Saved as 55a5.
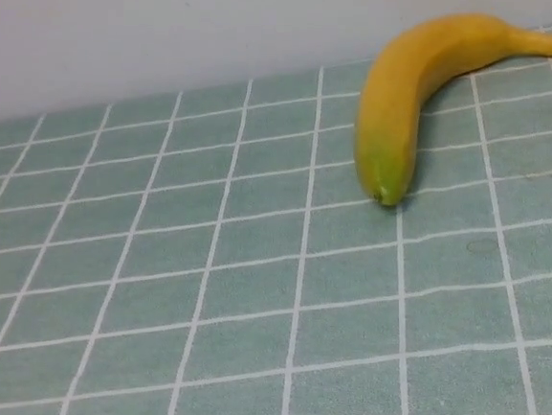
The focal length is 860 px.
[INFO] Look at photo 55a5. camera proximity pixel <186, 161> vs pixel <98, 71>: Pixel <186, 161>.
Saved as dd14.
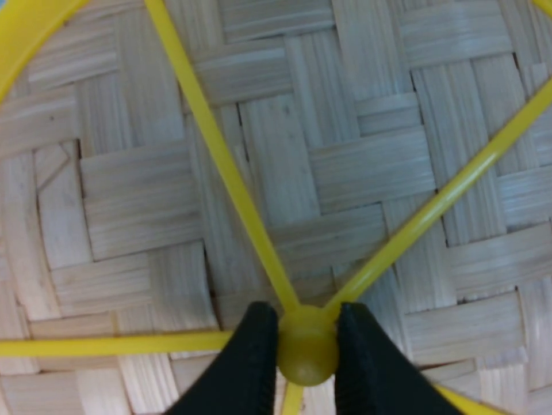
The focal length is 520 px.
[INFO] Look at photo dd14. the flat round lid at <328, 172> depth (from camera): 114 millimetres.
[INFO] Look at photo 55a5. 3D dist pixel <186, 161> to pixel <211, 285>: 109 millimetres.
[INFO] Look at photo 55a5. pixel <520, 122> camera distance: 424 millimetres.
